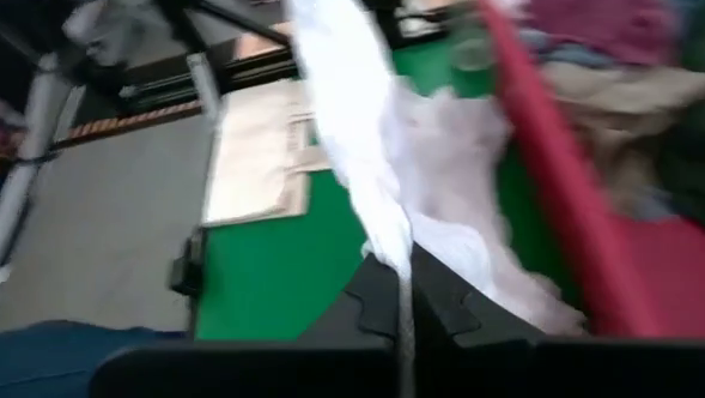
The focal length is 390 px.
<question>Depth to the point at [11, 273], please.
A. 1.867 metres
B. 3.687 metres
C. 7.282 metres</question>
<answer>A. 1.867 metres</answer>
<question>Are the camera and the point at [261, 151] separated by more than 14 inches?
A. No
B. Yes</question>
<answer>B. Yes</answer>
